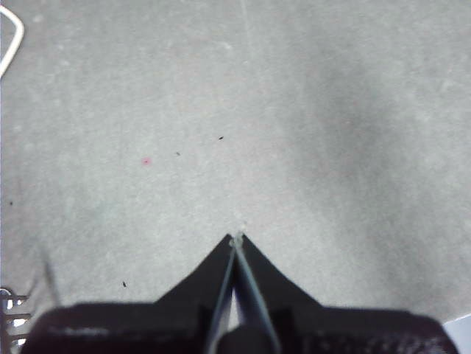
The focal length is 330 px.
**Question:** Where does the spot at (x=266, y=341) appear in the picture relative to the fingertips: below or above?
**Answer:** The spot at (x=266, y=341) appears below the fingertips in the picture.

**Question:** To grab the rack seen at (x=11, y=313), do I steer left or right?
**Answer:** Left, no doubt.

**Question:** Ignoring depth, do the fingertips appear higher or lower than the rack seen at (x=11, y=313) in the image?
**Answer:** The fingertips are higher in the image.

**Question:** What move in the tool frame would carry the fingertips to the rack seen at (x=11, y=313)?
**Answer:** You'd move 23.0 cm to the left, 17.6 cm down and 14.5 cm forward.

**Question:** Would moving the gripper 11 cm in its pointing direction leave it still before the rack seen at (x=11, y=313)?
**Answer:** Yes

